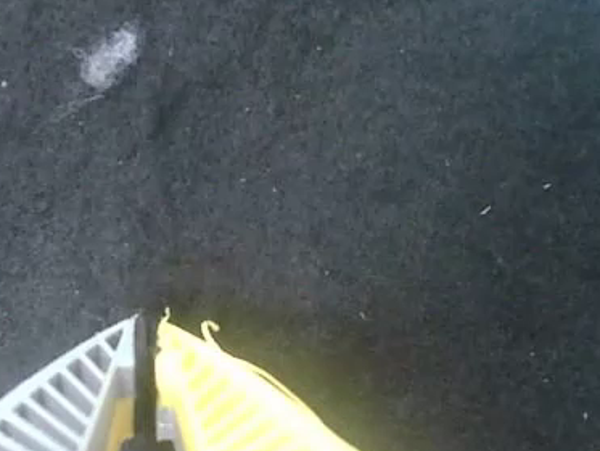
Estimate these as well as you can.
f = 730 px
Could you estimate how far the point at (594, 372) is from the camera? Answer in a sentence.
The point at (594, 372) appears at a camera distance of 0.146 meters.

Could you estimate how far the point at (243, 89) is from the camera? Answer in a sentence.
The point at (243, 89) appears at a camera distance of 0.141 meters.

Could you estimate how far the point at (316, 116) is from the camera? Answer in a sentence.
The point at (316, 116) appears at a camera distance of 0.143 meters.

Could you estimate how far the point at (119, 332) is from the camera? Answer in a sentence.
The point at (119, 332) appears at a camera distance of 0.121 meters.

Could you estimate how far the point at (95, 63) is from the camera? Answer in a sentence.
The point at (95, 63) appears at a camera distance of 0.136 meters.

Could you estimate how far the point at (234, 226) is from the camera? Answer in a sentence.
The point at (234, 226) appears at a camera distance of 0.138 meters.

